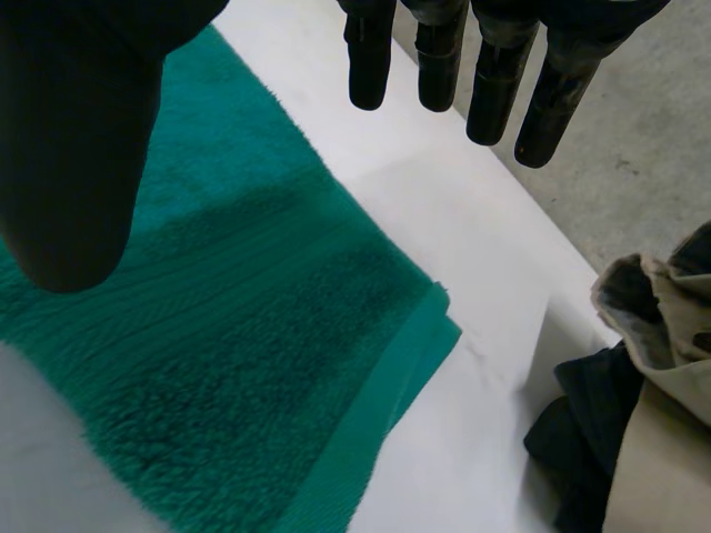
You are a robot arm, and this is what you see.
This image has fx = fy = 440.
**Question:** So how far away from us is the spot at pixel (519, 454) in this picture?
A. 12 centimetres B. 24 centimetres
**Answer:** B

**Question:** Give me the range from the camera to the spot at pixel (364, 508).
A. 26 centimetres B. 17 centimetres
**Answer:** B

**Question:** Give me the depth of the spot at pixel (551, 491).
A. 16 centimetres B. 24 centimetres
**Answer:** B

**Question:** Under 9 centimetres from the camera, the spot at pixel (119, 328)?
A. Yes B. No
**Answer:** B

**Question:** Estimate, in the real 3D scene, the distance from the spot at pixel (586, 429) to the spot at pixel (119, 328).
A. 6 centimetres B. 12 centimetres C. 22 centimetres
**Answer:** C

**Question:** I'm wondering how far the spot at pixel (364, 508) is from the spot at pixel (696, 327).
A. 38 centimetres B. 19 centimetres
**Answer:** B

